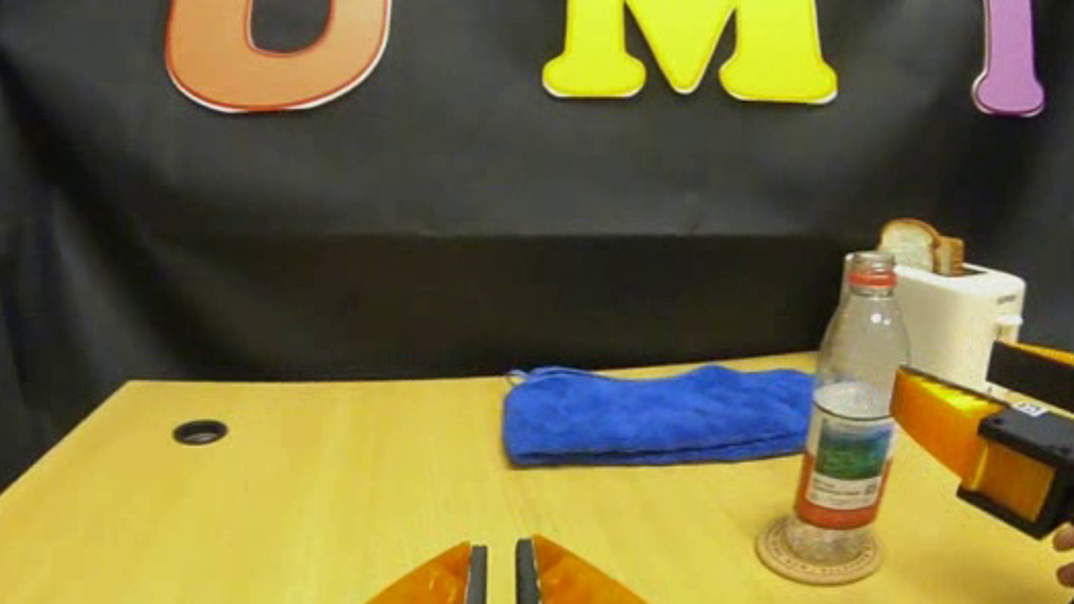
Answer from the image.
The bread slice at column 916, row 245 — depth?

58.7 cm

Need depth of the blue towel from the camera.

53.6 cm

